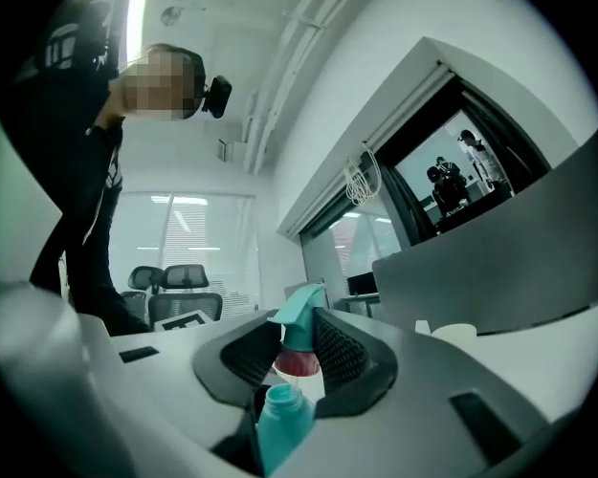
depth of point (179, 192) (meters) = 1.62
range point (335, 264) to point (327, 216) (meters) = 0.59
point (260, 331) distance from lens (meters) = 0.08
range point (260, 331) to point (387, 130) (meters) = 1.04
lens-to-point (335, 264) distance (meters) = 1.74
nearer item, point (327, 216) vs point (387, 130) = point (387, 130)
point (310, 255) observed depth (meters) = 1.95
